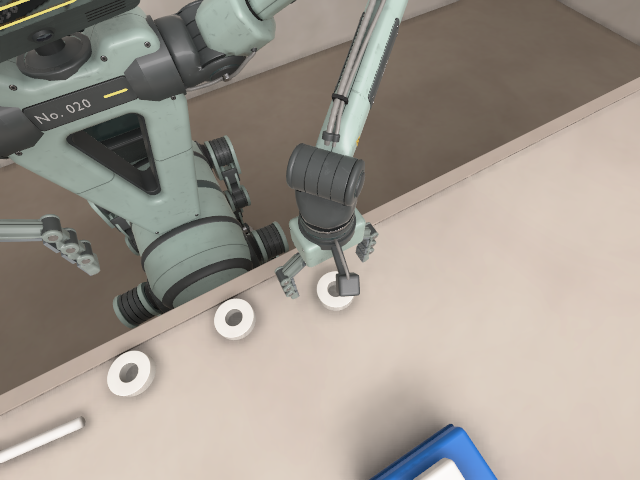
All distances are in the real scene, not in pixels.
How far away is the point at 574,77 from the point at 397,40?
1066mm

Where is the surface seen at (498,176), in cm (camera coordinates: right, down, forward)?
(36.4, -12.9, 67.6)

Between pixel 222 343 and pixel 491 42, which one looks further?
pixel 491 42

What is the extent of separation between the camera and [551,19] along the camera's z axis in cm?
222.6

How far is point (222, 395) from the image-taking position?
1.625ft

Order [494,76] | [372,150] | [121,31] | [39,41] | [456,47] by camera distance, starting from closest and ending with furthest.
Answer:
[39,41]
[121,31]
[372,150]
[494,76]
[456,47]

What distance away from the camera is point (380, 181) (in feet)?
5.286

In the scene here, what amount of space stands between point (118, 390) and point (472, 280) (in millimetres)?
584

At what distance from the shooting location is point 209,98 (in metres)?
1.951

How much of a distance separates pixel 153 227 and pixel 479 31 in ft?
7.975

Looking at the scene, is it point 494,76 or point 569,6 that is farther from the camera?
point 569,6

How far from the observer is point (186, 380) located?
507 mm

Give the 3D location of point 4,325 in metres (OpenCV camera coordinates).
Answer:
(-1.259, 0.341, 1.324)

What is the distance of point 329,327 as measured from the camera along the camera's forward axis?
53.9 cm

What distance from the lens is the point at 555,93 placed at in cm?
187.3

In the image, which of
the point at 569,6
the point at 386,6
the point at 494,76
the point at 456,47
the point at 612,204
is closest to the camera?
the point at 386,6

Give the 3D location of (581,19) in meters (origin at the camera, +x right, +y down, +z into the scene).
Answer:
(1.746, -1.472, 2.214)

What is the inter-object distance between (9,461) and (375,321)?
55.9 centimetres

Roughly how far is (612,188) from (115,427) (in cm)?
96.3

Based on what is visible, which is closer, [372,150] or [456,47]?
[372,150]

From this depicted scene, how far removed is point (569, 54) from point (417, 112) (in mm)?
1103

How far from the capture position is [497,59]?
6.686 feet

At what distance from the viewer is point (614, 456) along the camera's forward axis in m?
0.443
